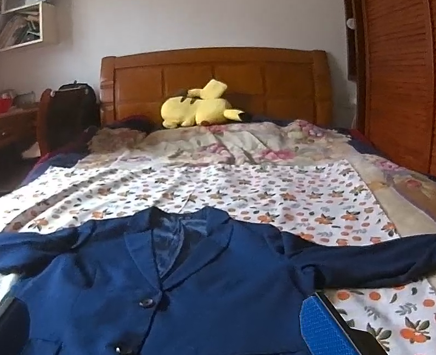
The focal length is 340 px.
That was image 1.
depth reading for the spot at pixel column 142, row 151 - 161 centimetres.
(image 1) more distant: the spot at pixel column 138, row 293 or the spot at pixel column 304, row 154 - The spot at pixel column 304, row 154.
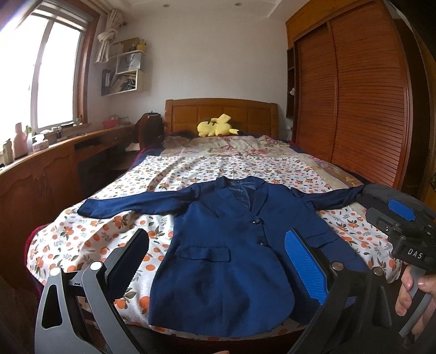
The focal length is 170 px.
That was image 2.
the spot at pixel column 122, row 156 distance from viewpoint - 149 centimetres.
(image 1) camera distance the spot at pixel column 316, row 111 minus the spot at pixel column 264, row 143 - 41 centimetres.
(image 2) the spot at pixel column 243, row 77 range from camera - 190 centimetres.
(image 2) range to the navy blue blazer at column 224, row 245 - 41 centimetres.
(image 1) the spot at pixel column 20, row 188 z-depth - 114 centimetres.
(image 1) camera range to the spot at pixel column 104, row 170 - 121 centimetres.
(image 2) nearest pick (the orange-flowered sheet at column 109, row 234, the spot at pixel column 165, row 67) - The orange-flowered sheet at column 109, row 234.
